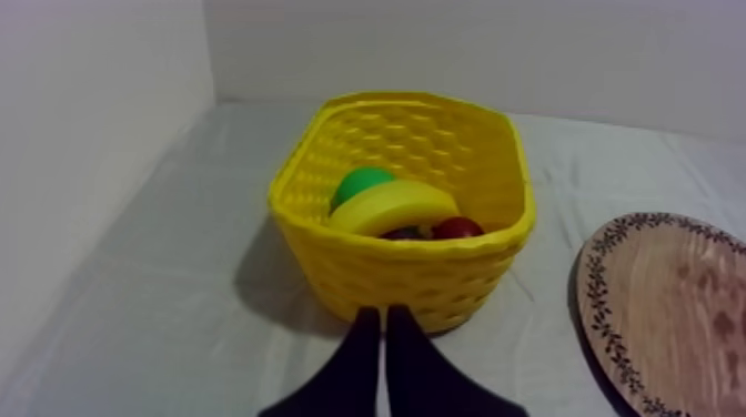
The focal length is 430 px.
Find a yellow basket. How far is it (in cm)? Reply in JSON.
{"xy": [444, 142], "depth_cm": 43.1}
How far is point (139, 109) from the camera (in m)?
0.47
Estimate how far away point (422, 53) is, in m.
0.61
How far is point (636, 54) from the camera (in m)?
0.55
